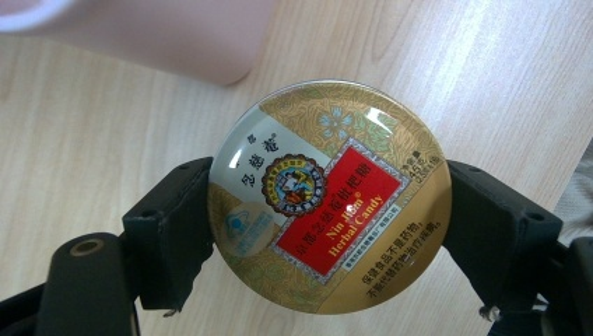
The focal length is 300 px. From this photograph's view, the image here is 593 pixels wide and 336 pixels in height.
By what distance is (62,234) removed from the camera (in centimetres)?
21.5

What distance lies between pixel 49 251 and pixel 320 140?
0.793ft

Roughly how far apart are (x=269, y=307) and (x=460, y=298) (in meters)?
0.121

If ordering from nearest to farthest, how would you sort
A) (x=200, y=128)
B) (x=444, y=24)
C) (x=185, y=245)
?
1. (x=185, y=245)
2. (x=444, y=24)
3. (x=200, y=128)

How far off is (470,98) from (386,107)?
0.121 m

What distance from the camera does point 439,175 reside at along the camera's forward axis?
0.082 metres

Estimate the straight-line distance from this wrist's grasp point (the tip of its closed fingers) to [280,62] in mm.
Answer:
97

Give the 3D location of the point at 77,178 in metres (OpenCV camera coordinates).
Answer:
(-0.150, 0.007, 0.207)

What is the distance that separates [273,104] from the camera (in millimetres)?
78

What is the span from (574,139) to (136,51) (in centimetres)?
21.6

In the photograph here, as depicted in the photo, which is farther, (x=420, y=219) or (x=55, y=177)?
(x=55, y=177)

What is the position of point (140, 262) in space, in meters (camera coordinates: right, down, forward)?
(-0.035, 0.021, 0.067)

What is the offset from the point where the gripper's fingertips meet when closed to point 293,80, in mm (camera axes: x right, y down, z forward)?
(-12, -59, 66)

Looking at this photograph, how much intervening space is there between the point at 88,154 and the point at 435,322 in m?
0.252

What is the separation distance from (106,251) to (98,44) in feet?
0.181

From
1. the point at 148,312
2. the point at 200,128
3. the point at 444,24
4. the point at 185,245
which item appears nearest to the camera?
the point at 185,245

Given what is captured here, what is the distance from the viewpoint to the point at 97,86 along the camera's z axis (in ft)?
0.639

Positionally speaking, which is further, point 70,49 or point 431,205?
point 70,49

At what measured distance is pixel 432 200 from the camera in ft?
0.274

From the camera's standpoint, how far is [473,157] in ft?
0.568

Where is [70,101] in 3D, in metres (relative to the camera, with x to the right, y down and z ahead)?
(-0.149, -0.044, 0.199)

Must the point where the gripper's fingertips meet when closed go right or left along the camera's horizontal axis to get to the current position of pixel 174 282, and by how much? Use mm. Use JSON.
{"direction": "left", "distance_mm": 38}

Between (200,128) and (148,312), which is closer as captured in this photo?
(200,128)

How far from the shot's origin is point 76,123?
20.1cm

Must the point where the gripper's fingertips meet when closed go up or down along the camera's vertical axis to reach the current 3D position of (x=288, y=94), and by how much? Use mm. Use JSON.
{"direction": "up", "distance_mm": 26}

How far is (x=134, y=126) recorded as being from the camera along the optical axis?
7.70 inches

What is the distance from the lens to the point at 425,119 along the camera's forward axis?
0.174 meters
